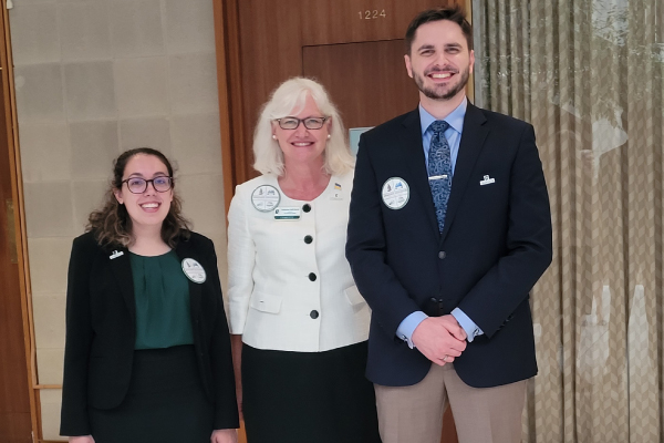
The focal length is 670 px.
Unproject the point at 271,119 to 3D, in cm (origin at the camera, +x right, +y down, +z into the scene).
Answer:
(-22, -37, 239)

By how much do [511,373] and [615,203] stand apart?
180 centimetres

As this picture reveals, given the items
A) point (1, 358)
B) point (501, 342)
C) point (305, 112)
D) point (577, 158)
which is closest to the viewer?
point (501, 342)

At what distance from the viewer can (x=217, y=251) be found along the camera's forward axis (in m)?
3.78

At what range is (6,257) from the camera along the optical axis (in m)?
3.96

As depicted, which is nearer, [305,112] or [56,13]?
[305,112]

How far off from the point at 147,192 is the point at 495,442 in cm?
130

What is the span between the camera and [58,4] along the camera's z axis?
3773 mm

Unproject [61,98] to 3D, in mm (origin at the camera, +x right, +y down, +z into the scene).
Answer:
(-1545, -704, 3814)

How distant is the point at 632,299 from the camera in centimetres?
336

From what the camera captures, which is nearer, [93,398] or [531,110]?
[93,398]

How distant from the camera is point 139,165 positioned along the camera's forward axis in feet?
7.13

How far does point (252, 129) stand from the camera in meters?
3.72

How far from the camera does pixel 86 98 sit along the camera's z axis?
379 cm

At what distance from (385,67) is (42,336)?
2.50m

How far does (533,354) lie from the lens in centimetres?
198

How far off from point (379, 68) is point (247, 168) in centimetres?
90

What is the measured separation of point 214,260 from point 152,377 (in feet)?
1.45

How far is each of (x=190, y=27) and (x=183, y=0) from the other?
5.8 inches

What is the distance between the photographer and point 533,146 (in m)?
1.92

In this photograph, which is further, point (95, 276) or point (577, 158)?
point (577, 158)

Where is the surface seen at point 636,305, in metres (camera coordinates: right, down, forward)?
(1.53, 0.42, 3.35)

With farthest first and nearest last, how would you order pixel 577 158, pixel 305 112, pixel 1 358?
pixel 1 358 > pixel 577 158 > pixel 305 112
